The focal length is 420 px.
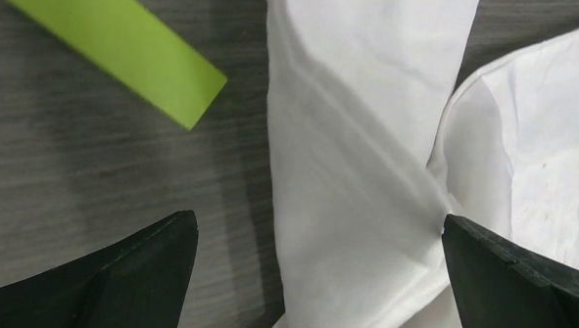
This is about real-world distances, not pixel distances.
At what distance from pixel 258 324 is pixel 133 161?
0.099 meters

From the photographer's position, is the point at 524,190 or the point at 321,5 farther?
the point at 524,190

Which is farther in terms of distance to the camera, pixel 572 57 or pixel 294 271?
pixel 572 57

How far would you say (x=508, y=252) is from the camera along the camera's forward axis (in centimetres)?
10.0

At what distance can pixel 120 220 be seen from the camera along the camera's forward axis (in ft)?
0.561

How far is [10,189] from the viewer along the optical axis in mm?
153

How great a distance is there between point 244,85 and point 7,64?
8.1 cm

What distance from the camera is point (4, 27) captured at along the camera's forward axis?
0.144 m

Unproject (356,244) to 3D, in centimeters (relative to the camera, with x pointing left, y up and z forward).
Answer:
(-2.6, -3.1, 16.3)

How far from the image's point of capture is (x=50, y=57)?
0.494 feet

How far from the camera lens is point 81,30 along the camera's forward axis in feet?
0.468

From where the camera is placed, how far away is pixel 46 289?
8.5 centimetres

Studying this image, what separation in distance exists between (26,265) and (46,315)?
103mm

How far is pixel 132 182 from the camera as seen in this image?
0.170 meters

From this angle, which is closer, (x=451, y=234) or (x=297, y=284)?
(x=451, y=234)

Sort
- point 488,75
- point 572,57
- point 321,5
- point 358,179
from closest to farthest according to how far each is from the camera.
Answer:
point 358,179
point 321,5
point 488,75
point 572,57

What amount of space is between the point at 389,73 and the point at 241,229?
0.334ft

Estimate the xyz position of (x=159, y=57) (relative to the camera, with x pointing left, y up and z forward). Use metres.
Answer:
(0.045, 0.037, 0.154)

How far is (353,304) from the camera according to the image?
0.541ft

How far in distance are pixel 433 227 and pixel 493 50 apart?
0.143 metres

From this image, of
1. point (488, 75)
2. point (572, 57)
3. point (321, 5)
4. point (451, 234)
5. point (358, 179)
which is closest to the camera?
point (451, 234)

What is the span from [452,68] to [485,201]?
7.4 centimetres

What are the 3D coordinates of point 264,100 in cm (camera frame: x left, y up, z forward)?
(1.0, 2.8, 18.6)
